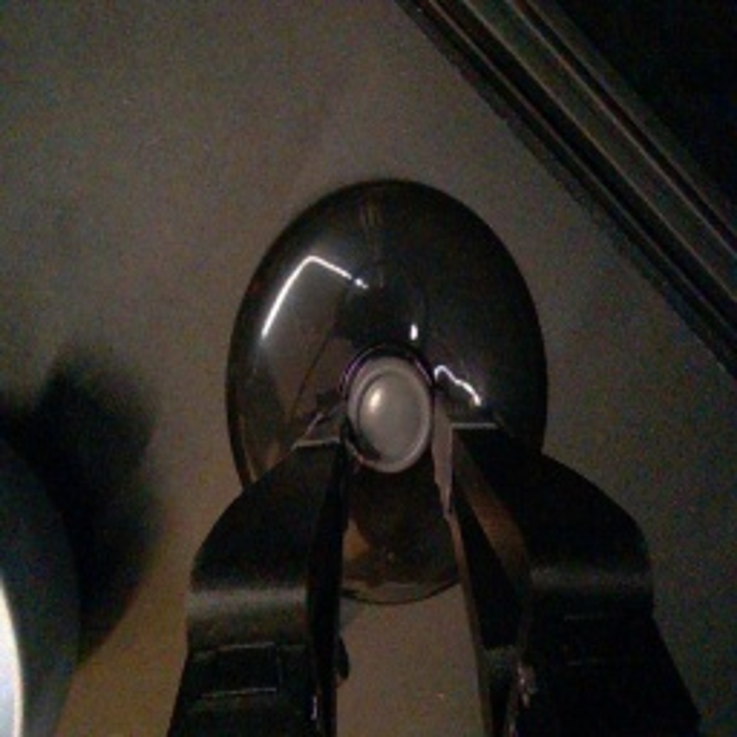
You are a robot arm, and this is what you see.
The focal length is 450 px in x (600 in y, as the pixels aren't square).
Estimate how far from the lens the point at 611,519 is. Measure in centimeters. 7.8 centimeters.
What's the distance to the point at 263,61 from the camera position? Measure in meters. 0.188 meters.
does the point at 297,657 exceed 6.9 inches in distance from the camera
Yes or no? No.
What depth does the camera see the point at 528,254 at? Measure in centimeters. 19.9 centimeters.
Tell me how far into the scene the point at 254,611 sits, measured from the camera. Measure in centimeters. 7.1 centimeters.
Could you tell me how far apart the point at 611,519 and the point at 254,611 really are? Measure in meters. 0.061 meters.
